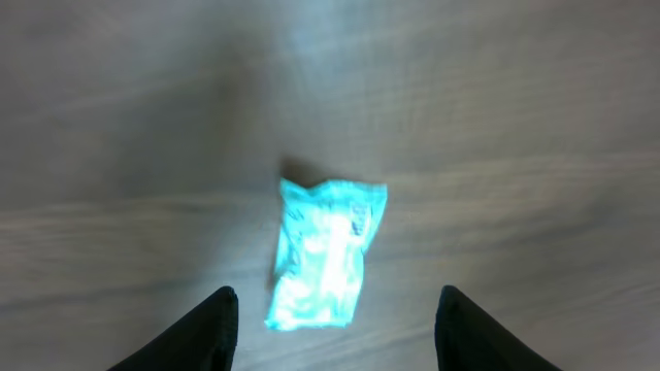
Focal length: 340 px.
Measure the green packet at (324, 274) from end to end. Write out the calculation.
Actual span: about 12.0 cm
Edge pixels: (318, 326), (335, 180)
Span in pixels = sqrt((335 - 318)^2 + (326 - 180)^2) = 147 px
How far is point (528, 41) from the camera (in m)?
0.245
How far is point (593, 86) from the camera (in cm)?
26.7
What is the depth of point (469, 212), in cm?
29.3
